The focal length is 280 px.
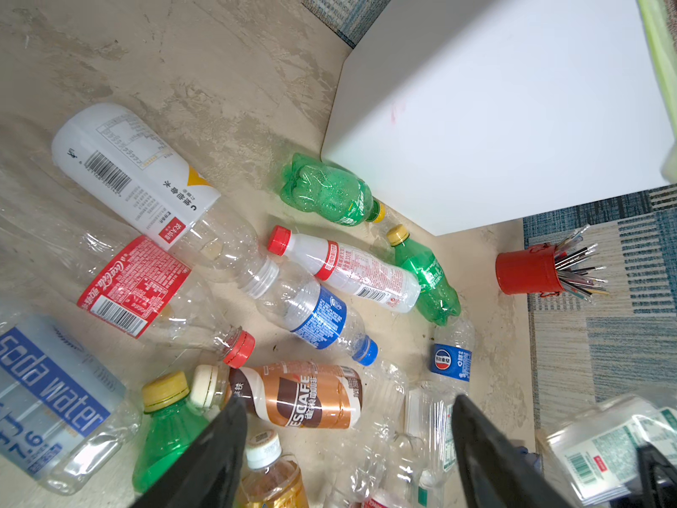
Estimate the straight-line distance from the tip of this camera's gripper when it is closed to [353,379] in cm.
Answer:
22.1

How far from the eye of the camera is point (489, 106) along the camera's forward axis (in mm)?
248

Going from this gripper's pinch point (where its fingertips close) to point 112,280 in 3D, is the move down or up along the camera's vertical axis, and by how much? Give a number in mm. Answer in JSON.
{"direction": "up", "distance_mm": 32}

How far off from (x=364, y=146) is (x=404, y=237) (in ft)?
0.449

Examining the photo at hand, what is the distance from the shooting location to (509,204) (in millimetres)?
376

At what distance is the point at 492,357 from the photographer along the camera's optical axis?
22.52 inches

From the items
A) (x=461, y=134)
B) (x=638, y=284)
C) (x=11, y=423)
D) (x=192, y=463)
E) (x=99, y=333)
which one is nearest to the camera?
(x=192, y=463)

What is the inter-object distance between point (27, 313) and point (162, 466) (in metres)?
0.129

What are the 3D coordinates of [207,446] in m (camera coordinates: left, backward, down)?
(0.032, -0.073, 0.045)

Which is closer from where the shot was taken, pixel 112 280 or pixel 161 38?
pixel 112 280

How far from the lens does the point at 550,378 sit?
2.200 ft

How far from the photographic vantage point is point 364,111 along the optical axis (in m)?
0.313

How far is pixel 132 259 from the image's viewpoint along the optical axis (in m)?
0.210

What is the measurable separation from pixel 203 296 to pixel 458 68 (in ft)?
0.900

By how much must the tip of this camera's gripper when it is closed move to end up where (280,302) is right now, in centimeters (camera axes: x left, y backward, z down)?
(5.8, -18.3, -0.5)

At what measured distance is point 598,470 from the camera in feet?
0.921

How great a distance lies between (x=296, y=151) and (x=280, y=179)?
0.159 ft

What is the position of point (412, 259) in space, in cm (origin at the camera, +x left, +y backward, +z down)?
(-10.7, -40.7, 0.7)

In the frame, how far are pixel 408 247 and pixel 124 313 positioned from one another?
329 mm

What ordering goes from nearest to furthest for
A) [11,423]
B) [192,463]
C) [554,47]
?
1. [192,463]
2. [11,423]
3. [554,47]

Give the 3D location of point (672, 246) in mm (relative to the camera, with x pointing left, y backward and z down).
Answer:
(-691, -561, -15)

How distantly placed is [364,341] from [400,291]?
75 mm

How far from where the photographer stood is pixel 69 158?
204 mm

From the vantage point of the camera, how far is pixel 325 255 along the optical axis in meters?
0.326

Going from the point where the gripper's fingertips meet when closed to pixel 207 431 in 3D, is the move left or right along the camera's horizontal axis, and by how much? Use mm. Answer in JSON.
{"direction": "left", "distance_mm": 37}

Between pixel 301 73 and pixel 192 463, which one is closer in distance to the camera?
pixel 192 463

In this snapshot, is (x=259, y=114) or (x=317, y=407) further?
(x=259, y=114)
